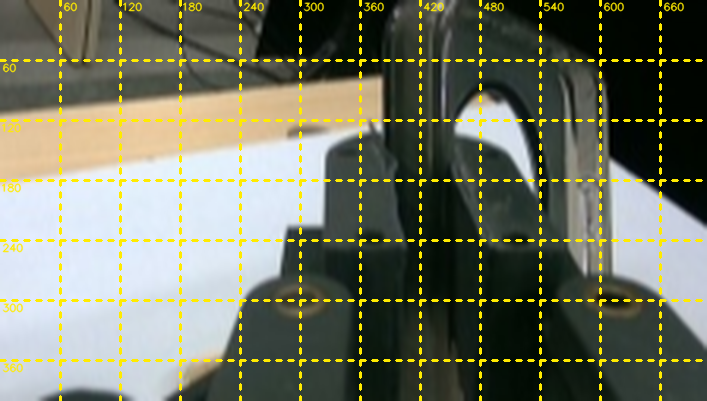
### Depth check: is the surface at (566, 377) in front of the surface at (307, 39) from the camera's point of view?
Yes

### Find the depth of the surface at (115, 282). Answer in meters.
0.35

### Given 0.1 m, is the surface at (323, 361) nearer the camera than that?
Yes

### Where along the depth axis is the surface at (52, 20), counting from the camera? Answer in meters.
1.80

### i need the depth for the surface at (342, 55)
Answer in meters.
1.57

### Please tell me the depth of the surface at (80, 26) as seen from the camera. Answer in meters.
1.69

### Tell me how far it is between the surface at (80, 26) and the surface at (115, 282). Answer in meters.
1.54

